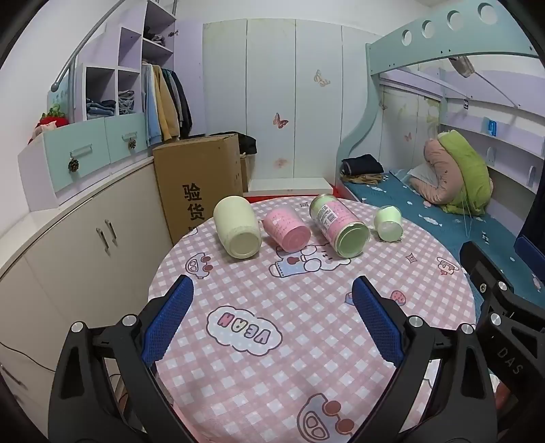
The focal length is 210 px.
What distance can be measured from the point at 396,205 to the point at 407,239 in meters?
0.952

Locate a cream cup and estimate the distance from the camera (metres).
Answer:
[237,227], 0.316 metres

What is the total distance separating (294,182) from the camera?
165.4 centimetres

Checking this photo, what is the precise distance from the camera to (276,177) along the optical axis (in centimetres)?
176.3

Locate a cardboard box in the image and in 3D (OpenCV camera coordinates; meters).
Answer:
[201,183], at (-0.375, -0.188, 1.046)

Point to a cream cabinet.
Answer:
(84, 245)

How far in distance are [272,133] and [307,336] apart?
160.5 cm

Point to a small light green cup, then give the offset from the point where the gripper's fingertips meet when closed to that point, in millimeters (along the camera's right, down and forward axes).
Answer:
[388, 223], offset (216, -27, 221)

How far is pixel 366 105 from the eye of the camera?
1.452 metres

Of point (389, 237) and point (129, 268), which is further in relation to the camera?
point (129, 268)

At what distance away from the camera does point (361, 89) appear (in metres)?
1.389

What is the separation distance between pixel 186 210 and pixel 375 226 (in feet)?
3.340

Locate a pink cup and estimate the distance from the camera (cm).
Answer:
(287,230), 33.1 cm

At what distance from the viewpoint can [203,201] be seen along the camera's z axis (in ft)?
3.606

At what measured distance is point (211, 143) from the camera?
36.88 inches

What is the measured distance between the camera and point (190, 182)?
1041 millimetres

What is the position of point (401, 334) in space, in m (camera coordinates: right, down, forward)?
(0.049, 0.043, 0.060)

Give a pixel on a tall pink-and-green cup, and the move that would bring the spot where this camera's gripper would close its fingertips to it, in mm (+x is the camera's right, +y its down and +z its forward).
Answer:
[339,224], offset (105, -27, 190)

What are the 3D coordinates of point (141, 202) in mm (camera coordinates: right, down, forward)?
(-665, -86, 906)

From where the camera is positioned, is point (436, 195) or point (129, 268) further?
point (436, 195)

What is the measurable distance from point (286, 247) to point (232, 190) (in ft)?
2.681

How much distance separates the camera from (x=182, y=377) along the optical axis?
0.159m

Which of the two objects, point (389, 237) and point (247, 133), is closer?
point (389, 237)
